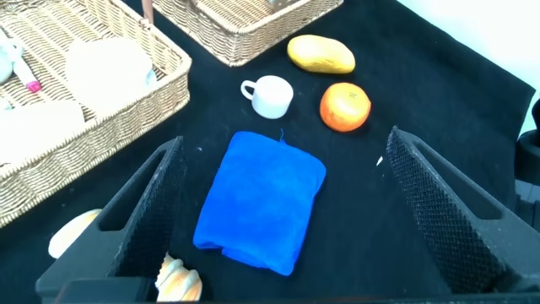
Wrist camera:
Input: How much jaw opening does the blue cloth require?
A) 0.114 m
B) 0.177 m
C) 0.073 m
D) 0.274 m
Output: A) 0.114 m
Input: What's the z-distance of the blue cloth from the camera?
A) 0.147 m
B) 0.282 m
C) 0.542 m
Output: B) 0.282 m
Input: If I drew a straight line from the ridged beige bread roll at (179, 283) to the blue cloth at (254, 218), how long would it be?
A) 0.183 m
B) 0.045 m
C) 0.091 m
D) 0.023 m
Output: C) 0.091 m
